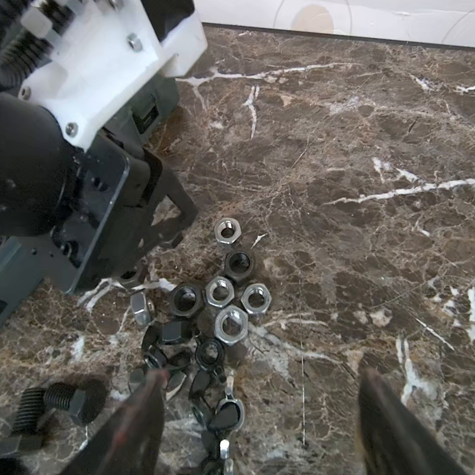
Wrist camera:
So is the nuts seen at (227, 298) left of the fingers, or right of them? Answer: left
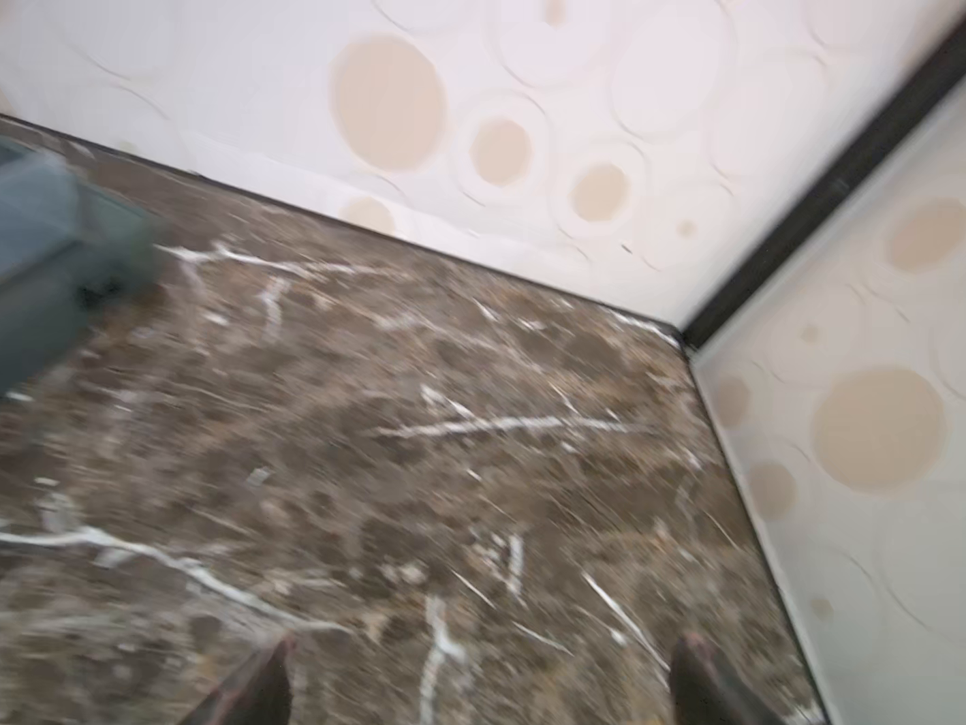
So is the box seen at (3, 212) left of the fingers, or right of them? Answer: left
